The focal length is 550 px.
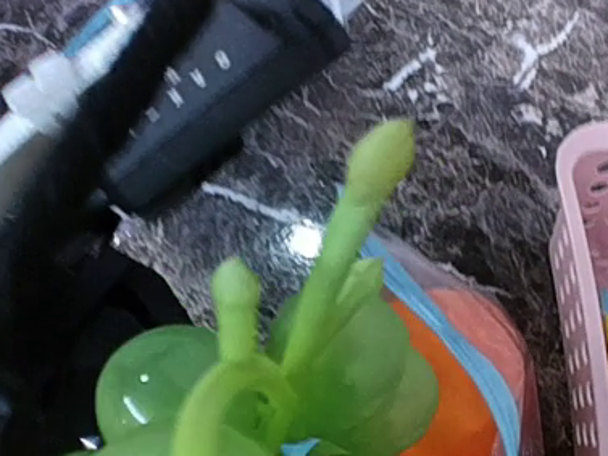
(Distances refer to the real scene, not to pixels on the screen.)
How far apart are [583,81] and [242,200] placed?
0.652 ft

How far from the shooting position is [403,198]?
273 mm

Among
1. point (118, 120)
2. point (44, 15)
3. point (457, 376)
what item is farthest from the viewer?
point (44, 15)

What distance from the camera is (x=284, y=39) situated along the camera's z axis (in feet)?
0.290

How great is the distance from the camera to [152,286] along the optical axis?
0.446 ft

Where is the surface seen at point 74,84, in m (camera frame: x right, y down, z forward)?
(-0.040, -0.026, 0.089)

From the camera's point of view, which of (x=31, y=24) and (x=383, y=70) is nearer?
(x=383, y=70)

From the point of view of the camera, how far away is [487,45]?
29.3 cm

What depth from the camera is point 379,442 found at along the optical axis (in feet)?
0.270

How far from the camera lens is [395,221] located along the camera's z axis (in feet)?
0.885

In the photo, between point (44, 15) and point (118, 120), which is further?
point (44, 15)

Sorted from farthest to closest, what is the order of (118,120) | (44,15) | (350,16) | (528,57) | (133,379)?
(44,15), (350,16), (528,57), (118,120), (133,379)

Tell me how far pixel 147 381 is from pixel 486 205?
0.223 metres

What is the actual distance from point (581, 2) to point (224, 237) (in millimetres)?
254

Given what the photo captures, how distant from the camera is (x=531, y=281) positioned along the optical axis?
0.242 m

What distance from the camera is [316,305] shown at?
0.076 meters

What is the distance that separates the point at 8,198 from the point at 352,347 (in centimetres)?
7.1

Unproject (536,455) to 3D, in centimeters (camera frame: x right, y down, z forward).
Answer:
(10.1, 9.5, 20.9)

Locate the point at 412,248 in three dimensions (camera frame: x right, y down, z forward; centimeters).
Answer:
(5.2, 1.0, 26.2)

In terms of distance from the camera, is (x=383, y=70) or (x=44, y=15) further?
(x=44, y=15)

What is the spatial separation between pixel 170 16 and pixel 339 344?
0.059 m

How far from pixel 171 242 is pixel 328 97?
0.390ft

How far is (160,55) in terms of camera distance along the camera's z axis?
8.8 centimetres
